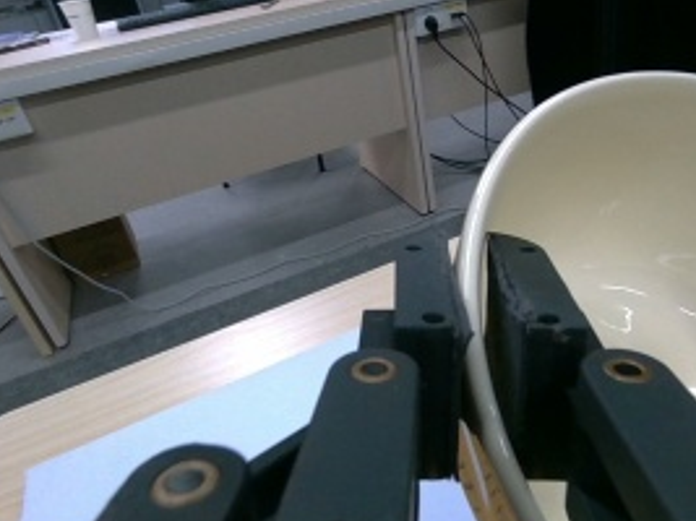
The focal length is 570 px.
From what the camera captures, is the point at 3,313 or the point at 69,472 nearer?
the point at 69,472

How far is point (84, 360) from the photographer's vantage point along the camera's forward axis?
64.63 inches

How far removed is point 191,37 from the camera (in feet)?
4.69

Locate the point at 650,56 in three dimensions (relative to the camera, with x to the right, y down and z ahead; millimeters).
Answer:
(791, -537, 1375)

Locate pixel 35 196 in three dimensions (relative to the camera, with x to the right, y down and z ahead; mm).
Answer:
(-773, -161, 1505)

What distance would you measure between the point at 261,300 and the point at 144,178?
1.526ft

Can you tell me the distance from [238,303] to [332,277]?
28.5cm

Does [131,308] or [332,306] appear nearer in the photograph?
[332,306]

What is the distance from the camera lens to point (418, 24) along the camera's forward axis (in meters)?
1.62

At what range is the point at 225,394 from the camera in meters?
0.42

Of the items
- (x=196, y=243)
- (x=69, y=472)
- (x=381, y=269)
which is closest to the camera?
(x=69, y=472)

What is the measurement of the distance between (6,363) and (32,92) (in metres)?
0.78

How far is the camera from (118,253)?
2030 millimetres

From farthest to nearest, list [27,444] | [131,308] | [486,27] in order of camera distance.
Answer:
[131,308] > [486,27] > [27,444]

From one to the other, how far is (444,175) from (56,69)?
1322mm

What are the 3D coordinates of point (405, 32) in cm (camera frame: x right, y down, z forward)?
(16.8, -66.4, 161.5)

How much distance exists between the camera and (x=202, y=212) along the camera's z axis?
232.4cm

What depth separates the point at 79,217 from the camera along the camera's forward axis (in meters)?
1.57

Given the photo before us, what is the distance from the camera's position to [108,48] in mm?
1410

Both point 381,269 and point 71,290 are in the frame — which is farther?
point 71,290

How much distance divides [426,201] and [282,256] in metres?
0.52

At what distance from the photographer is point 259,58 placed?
1.52 meters

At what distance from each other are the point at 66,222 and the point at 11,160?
0.654 feet
